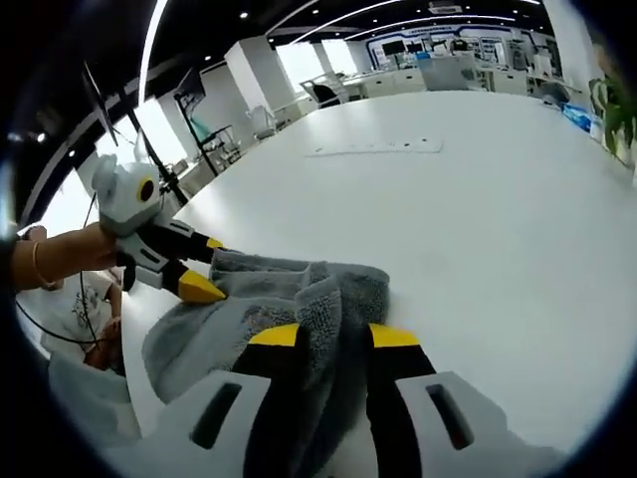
farther object (the spot at <422, 159> | the spot at <183, 339>) ... The spot at <422, 159>.
camera-to-spot at <474, 243> distance ... 5.9 in.
the spot at <204, 176> distance from the spot at <183, 339> ... 102.5 in.
